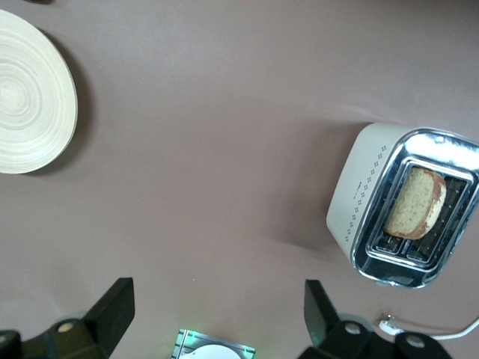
Operator: wondering how long the bread is
(a) 0.103 m
(b) 0.211 m
Robot: (a) 0.103 m
Operator: please estimate depth for the plate
(a) 0.795 m
(b) 0.555 m
Robot: (b) 0.555 m
